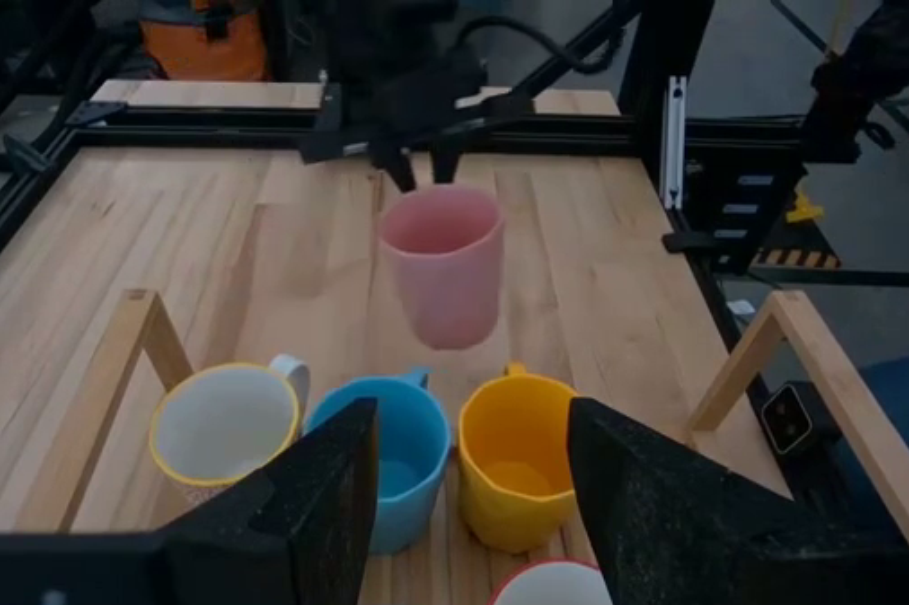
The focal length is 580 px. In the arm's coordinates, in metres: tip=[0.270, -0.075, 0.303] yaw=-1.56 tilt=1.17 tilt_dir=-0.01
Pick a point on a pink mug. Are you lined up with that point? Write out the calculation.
Pink mug: at (441, 261)
Spot straight below the gripper: below the image
Gap right in the image ≈ 0.004 m
Gap up in the image ≈ 0.253 m
Image right, in the arm's axes = (cos(yaw), sin(yaw)) = (cos(-1.56), sin(-1.56)) = (0.011, -1.000)
Image up, in the arm's axes = (-sin(yaw), cos(yaw)) = (1.000, 0.011)
Move = gap right · image right + gap up · image up = 0.004 · (0.011, -1.000) + 0.253 · (1.000, 0.011) = (0.253, -0.001) m
Goal = tip + move = (0.270, -0.075) + (0.253, -0.001) = (0.523, -0.076) m
Length of the move = √(0.253² + (-0.001)²) = 0.253 m
Lined up (within 0.02 m)? 0.253 ≥ 0.02, so no
